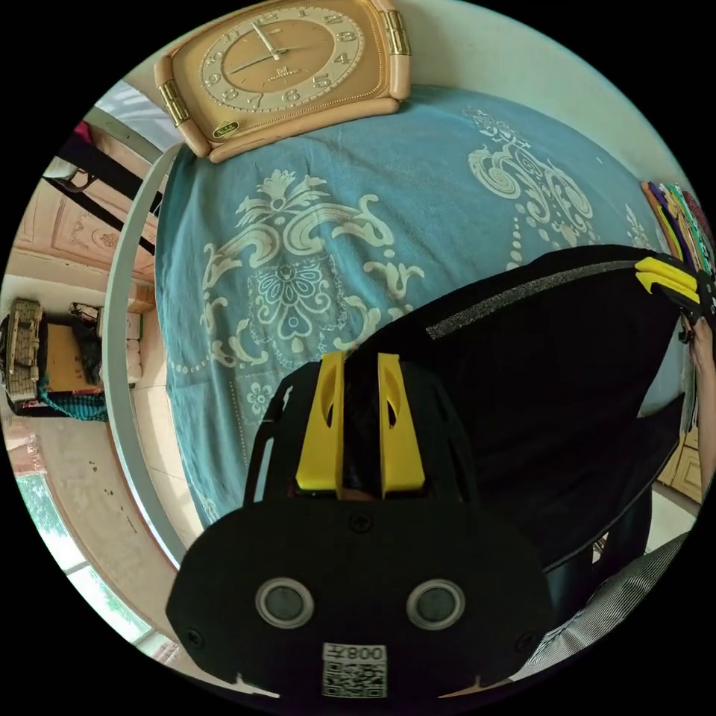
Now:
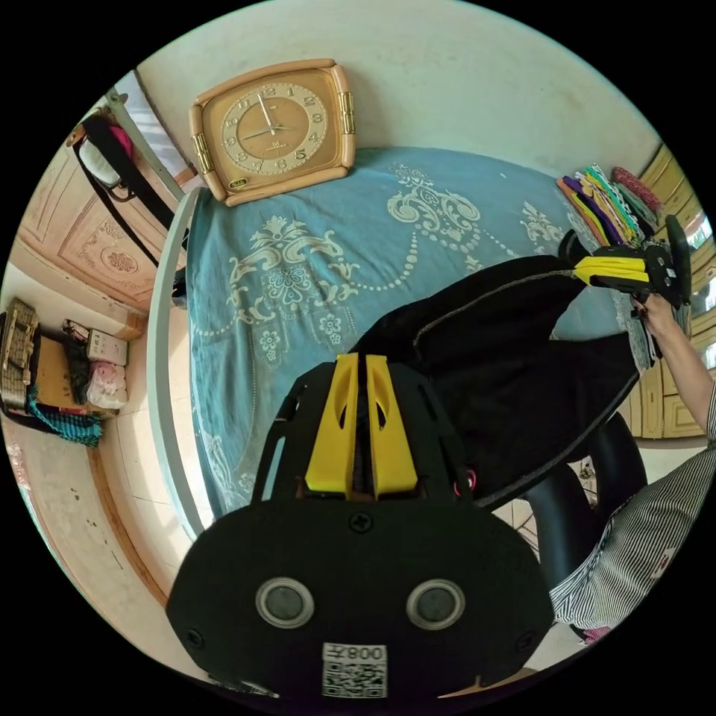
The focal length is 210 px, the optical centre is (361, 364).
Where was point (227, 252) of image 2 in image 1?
[202, 235]
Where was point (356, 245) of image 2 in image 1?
[418, 226]
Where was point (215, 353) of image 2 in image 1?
[191, 399]
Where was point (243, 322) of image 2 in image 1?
[220, 364]
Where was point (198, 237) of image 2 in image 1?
[173, 213]
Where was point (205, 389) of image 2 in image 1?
[188, 444]
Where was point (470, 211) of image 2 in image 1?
[581, 201]
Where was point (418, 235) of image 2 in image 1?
[521, 224]
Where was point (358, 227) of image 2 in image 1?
[421, 193]
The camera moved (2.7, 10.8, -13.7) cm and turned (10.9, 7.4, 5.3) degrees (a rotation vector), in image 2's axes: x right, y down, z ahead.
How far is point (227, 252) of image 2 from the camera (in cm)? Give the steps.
Match in image 1: (202, 235)
Lens distortion: too large to triangulate
Estimated depth ~ 31.5 cm
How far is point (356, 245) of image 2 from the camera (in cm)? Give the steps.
Match in image 1: (418, 226)
Lens distortion: too large to triangulate
Estimated depth ~ 32.2 cm
